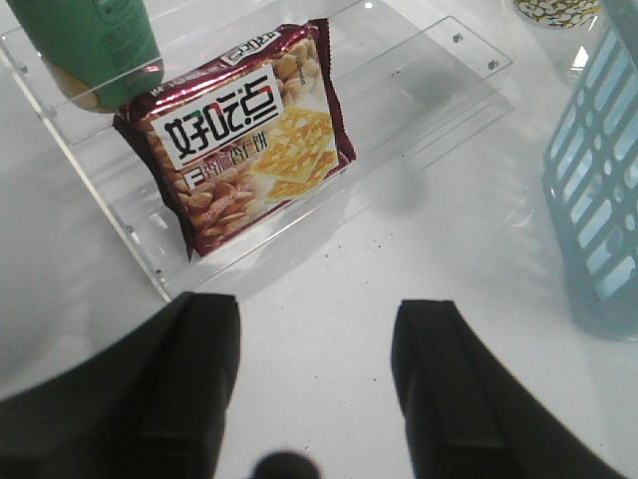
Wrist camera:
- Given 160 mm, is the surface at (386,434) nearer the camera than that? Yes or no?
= No.
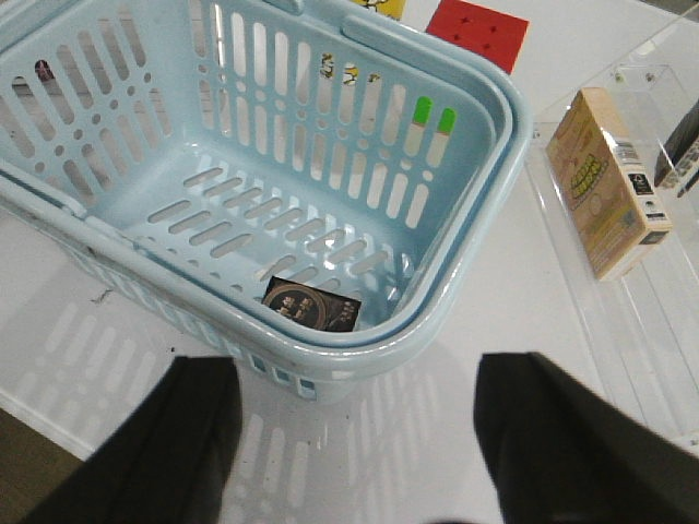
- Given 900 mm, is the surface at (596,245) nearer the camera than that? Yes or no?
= Yes.
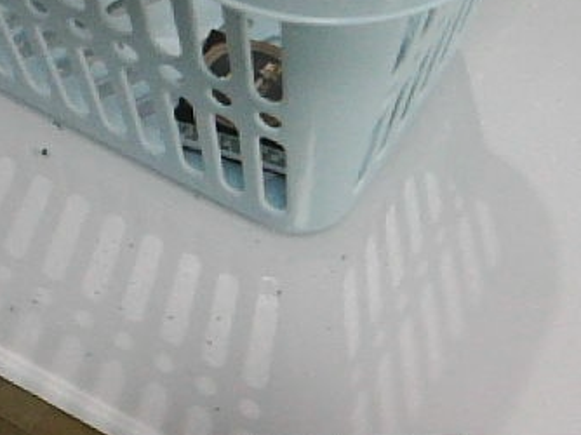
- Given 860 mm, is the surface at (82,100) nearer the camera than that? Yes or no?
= Yes.
